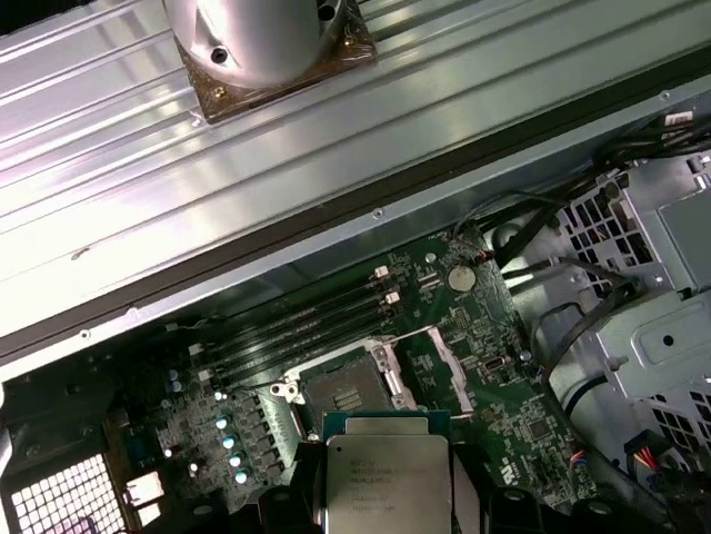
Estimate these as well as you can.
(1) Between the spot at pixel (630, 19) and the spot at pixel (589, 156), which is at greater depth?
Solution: the spot at pixel (630, 19)
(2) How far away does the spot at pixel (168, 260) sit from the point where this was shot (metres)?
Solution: 0.365 metres
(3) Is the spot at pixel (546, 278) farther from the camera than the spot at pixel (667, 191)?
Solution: yes
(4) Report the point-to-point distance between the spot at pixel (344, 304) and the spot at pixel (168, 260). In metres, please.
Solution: 0.156 metres
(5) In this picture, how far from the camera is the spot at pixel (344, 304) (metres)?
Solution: 0.333 metres
